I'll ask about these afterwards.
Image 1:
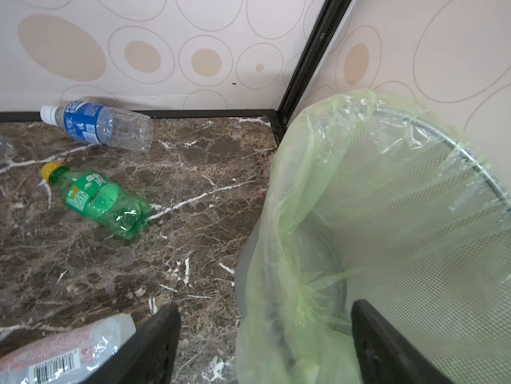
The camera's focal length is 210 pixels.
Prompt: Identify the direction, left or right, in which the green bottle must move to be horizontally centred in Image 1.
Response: right

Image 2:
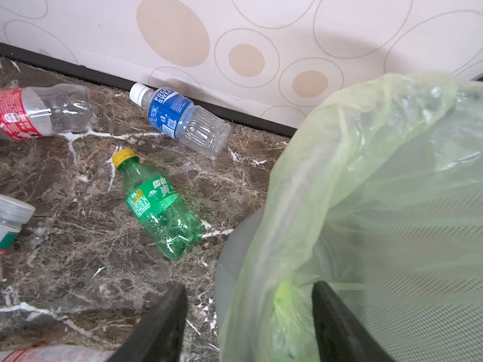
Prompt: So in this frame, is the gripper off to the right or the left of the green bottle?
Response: right

